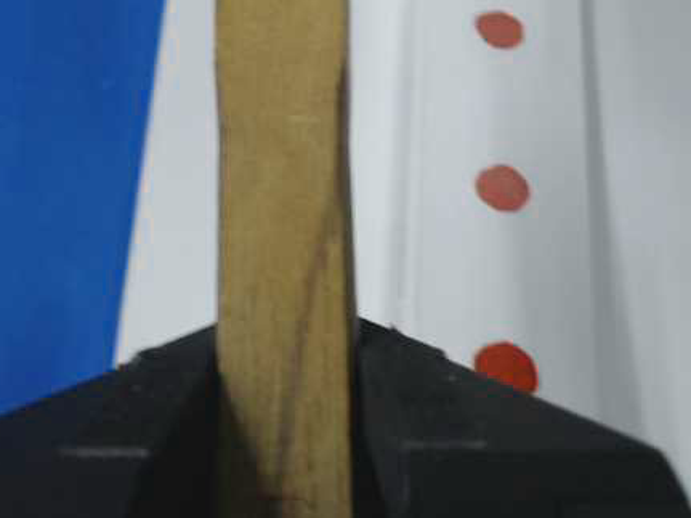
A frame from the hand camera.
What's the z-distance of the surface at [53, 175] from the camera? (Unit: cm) 31.4
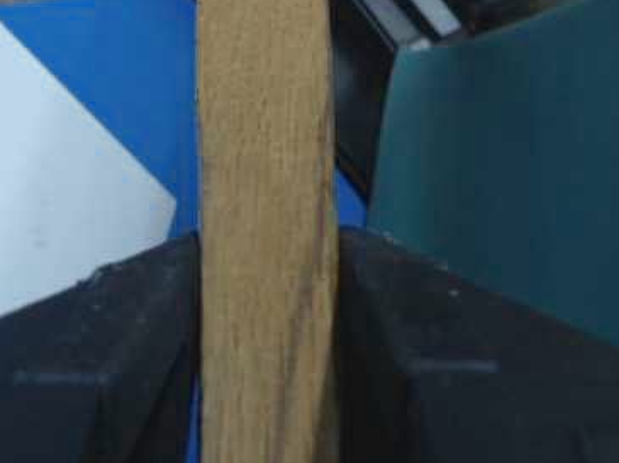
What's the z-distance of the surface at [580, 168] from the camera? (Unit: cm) 53.7
